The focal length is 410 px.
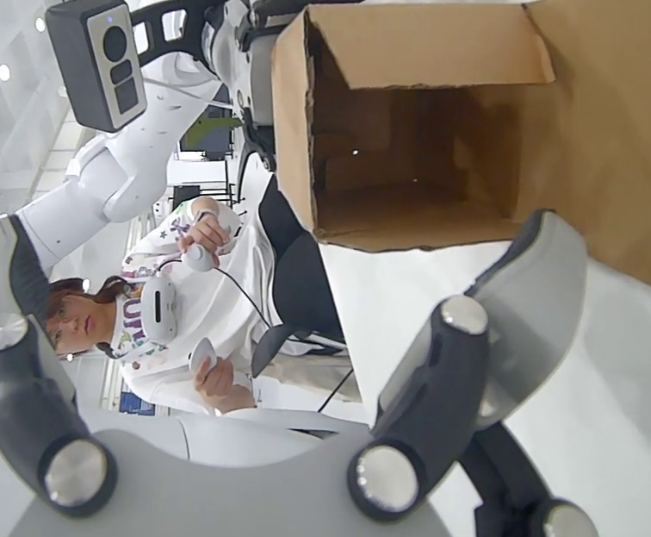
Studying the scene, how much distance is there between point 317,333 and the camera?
0.871m

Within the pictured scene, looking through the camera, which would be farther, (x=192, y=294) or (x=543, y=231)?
(x=192, y=294)

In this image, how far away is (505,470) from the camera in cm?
8.7

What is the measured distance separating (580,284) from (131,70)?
23.0 centimetres

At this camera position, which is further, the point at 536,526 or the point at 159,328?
the point at 159,328

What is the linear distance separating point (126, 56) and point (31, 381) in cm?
20.0

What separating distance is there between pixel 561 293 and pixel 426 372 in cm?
3.1

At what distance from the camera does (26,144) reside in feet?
15.749

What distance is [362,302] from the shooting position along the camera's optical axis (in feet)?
1.229

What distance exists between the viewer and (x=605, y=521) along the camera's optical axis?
0.500ft

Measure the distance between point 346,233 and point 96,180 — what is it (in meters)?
0.447

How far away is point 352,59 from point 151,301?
3.089 feet

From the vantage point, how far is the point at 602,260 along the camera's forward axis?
0.135 metres

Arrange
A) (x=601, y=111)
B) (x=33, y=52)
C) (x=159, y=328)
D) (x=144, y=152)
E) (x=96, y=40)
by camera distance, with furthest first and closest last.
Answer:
(x=33, y=52) → (x=159, y=328) → (x=144, y=152) → (x=96, y=40) → (x=601, y=111)

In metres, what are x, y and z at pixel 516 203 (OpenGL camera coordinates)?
(0.073, 0.026, -0.166)

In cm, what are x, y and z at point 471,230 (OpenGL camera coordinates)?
(5.6, 1.6, -16.6)

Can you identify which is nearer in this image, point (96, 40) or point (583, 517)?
point (583, 517)

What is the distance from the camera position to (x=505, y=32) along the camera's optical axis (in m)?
0.133

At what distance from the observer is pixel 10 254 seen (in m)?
0.087

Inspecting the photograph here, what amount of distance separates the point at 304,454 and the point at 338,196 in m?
0.140

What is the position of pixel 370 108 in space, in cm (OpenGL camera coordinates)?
(2.2, 7.6, -18.8)

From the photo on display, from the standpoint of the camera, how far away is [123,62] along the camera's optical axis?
0.198 m

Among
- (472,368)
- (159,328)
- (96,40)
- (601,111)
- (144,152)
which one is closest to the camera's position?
(472,368)
